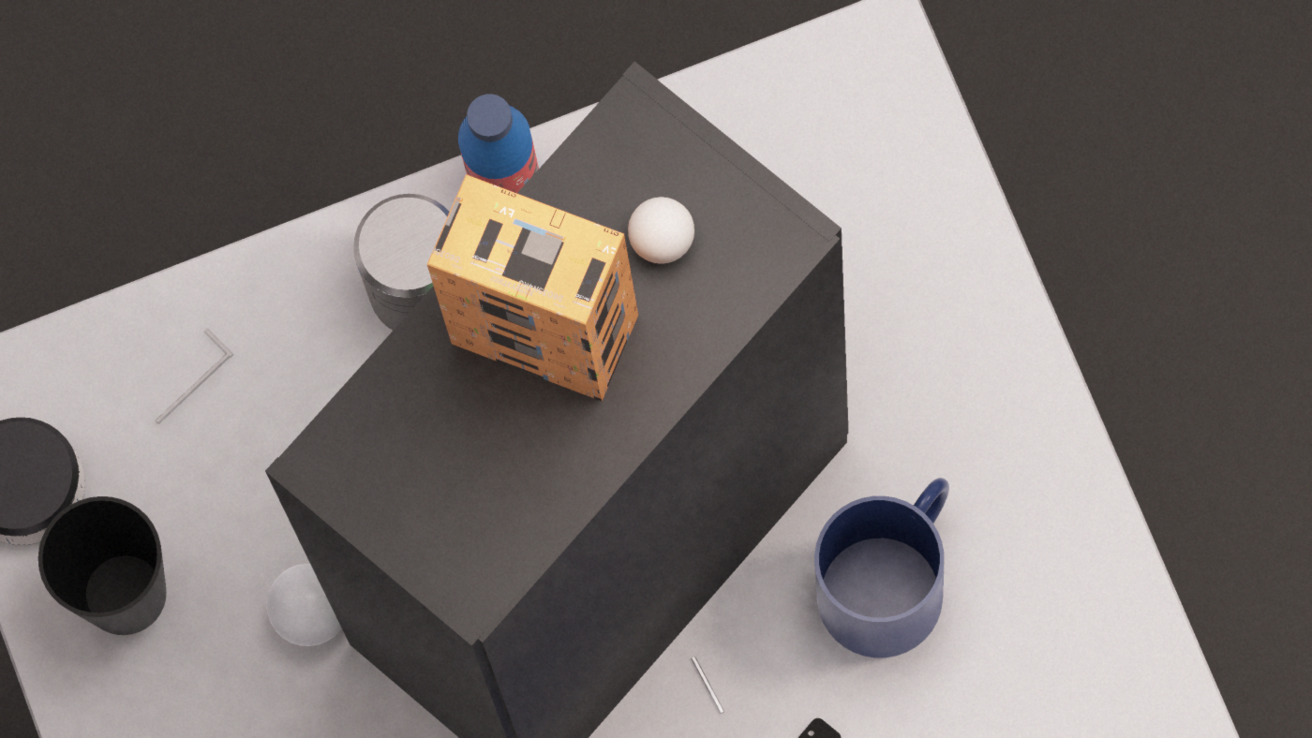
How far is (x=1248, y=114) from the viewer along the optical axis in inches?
172.72

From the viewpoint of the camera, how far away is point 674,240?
9.780 ft

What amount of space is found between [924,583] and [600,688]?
251 millimetres

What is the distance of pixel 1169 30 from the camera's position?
4411mm

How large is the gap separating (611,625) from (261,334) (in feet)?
1.39

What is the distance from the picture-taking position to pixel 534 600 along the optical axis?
9.828ft

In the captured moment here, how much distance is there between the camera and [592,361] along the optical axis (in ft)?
9.53

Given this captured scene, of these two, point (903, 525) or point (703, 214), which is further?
point (903, 525)

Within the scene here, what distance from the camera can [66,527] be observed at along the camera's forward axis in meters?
3.39

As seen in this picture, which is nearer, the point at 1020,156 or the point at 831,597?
the point at 831,597

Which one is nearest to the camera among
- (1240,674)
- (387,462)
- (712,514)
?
(387,462)

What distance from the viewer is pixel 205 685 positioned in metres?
3.45

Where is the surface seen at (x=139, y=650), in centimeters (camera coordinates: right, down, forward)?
(-35.7, 19.5, 346.1)

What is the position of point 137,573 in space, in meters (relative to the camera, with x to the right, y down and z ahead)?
(-0.360, 0.142, 3.472)

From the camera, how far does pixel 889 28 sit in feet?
11.67

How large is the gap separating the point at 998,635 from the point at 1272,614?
88.0 cm

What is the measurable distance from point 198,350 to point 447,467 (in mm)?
571
